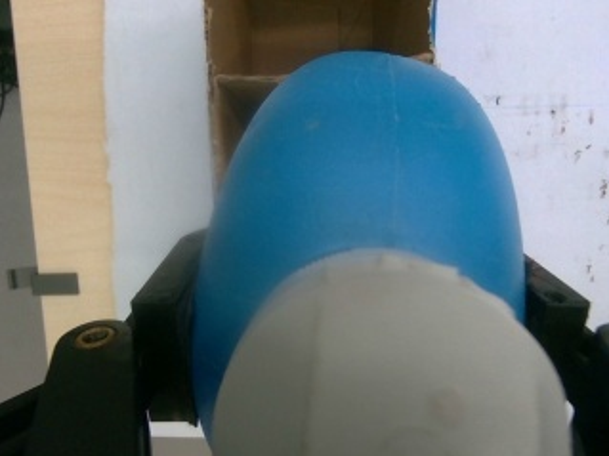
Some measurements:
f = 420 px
### i need the depth for the spot at pixel (579, 207)
(in cm)
35.2cm.

### Between the spot at pixel (182, 313) and the spot at pixel (16, 208), how far is it in cm?
117.5cm.

### Let me know the depth of the bottle at (371, 201). (in cm)
8.0cm.

### Between the spot at pixel (541, 201) and the spot at pixel (182, 313), which is nearer the lens?
The spot at pixel (182, 313).

### How far is the spot at pixel (283, 168) from where the picture was taken in cm?
8.6cm.

### How far into the scene is the spot at pixel (170, 159), counting from the camera in cm?
35.5cm.

### Order the spot at pixel (16, 208) and the spot at pixel (579, 216) by distance to the camera: which is closest?
The spot at pixel (579, 216).

### Could you work out the distance between the bottle at (371, 201) and the spot at pixel (170, 159) in cm?
30.8cm.

